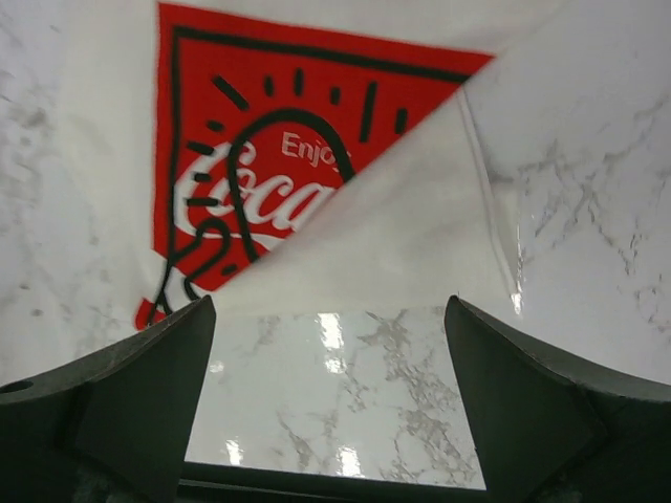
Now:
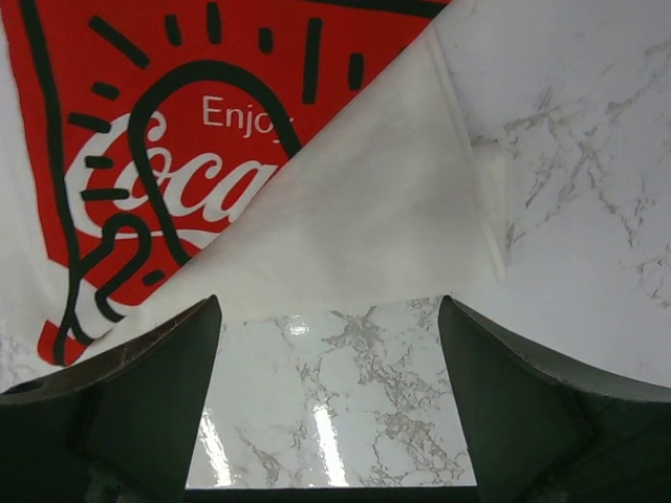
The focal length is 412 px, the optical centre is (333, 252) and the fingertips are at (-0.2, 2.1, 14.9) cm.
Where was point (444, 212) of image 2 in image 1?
[464, 233]
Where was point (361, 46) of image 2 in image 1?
[405, 102]
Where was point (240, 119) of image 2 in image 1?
[310, 152]
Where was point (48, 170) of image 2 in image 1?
[165, 181]
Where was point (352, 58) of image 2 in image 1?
[399, 110]
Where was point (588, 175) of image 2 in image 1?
[589, 212]
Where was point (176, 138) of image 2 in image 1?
[261, 163]
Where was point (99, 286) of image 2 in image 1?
[186, 273]
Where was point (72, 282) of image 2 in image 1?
[167, 269]
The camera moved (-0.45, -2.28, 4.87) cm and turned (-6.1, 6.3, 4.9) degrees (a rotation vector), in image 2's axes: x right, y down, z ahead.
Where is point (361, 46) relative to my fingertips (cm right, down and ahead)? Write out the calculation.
Match in image 1: (405, 102)
Lens distortion: small
Corrected for the turn = (405, 102) rotated by (6.1, -6.3, -4.9) degrees = (346, 48)
Shift in x = 346 − 361 = -15 px
Pixels from centre = 346 − 333 = 13 px
Depth = (focal length × move right − pixels from centre × move ahead) / shift = (412 × (-0.45) − 13 × 4.87) / (-15) = (-185.4 − 63.31) / (-15) = -248.71 / (-15) = 16.6 cm
Right of the camera = (x − centre x) × depth / focal length = (361 − 333) × 16.6 / 412 = 1.1 cm
Down from the camera = (y − centre y) × depth / focal length = (46 − 252) × 16.6 / 412 = -8.3 cm
Offset = (right, down, depth) − fingertips = (1.1, -8.3, 16.6) − (-0.2, 2.1, 14.9) = (1.3, -10.4, 1.7) cm
Between the fingers? no
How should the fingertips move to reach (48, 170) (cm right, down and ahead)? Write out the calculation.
Match in image 1: (165, 181)
Lens distortion: small
Corrected for the turn = (165, 181) rotated by (6.1, -6.3, -4.9) degrees = (97, 148)
Shift in x = 97 − 48 = 49 px
Pixels from centre = 97 − 333 = -236 px
Depth = (focal length × move right − pixels from centre × move ahead) / shift = (412 × (-0.45) − (-236) × 4.87) / 49 = (-185.4 − (-1149.32)) / 49 = 963.92 / 49 = 19.7 cm
Right of the camera ≈ -13.8 cm
Down from the camera ≈ -4.0 cm
Offset = (right, down, depth) − fingertips = (-13.8, -4.0, 19.7) − (-0.2, 2.1, 14.9) = (-13.6, -6.1, 4.8) cm
Between the fingers? no
